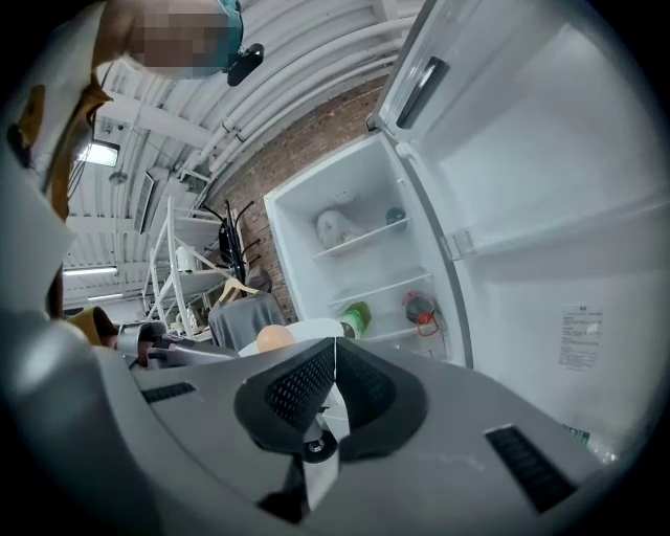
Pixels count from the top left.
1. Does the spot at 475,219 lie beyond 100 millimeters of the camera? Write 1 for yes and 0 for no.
1
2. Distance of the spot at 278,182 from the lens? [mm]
about 1180 millimeters
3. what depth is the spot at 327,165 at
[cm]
about 43.8 centimeters
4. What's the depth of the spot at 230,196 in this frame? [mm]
about 1429 millimeters
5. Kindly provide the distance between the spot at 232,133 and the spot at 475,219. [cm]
about 169.8 centimeters
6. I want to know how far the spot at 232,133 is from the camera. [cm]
about 96.7 centimeters
